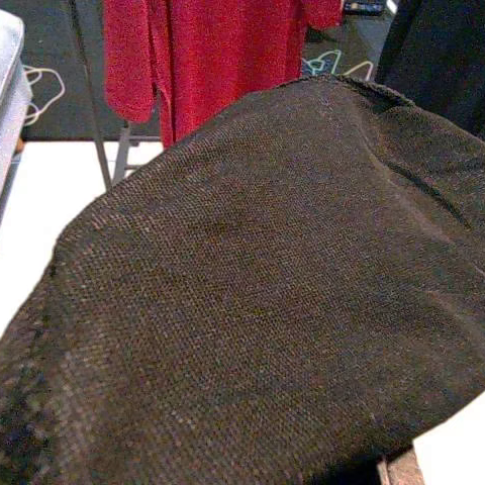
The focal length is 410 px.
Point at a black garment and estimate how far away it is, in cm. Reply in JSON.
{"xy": [300, 288], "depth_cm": 7.2}
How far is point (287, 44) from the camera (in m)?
0.641
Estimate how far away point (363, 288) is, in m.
0.077
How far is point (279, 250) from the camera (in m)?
0.074
